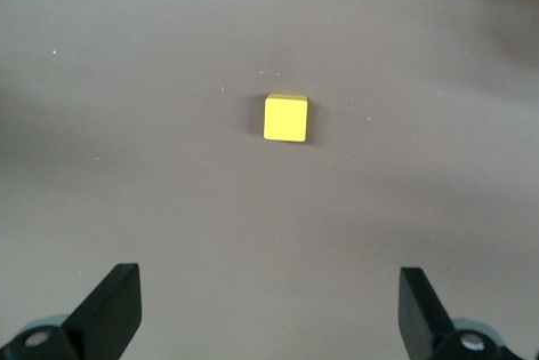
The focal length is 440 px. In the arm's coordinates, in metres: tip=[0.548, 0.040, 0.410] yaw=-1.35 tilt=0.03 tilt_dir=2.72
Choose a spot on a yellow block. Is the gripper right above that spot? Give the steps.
Yellow block: pixel (286, 110)
Going straight down, the gripper lands at: (296, 123)
Offset right in the picture ≈ -0.013 m
Offset up in the picture ≈ 0.016 m
Picture right, in the arm's axes = (cos(yaw), sin(yaw)) = (cos(-1.35), sin(-1.35)) = (0.219, -0.976)
Picture up, in the arm's axes = (-sin(yaw), cos(yaw)) = (0.976, 0.219)
Move = offset right × picture right + offset up × picture up = -0.013 × (0.219, -0.976) + 0.016 × (0.976, 0.219) = (0.013, 0.016) m
New position = tip + move = (0.548, 0.040) + (0.013, 0.016) = (0.561, 0.056) m
Distance to move = √(0.013² + 0.016²) = 0.021 m
Lined up (within 0.02 m)? 0.021 ≥ 0.02, so no
